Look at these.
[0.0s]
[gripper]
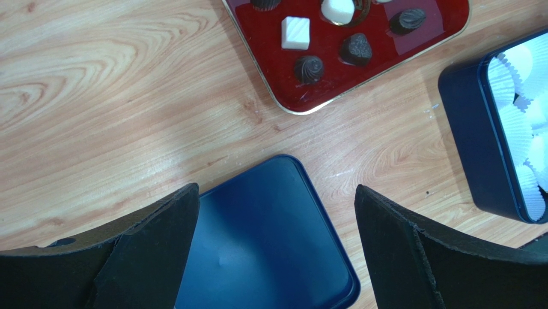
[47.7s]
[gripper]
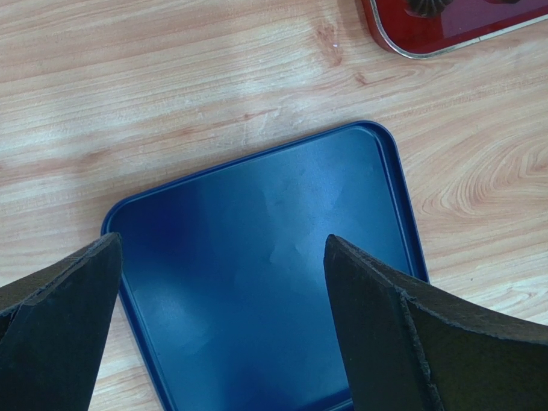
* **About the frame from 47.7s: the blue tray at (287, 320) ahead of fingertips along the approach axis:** 2.1 centimetres
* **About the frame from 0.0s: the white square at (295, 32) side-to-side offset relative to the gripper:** 1.6 centimetres right
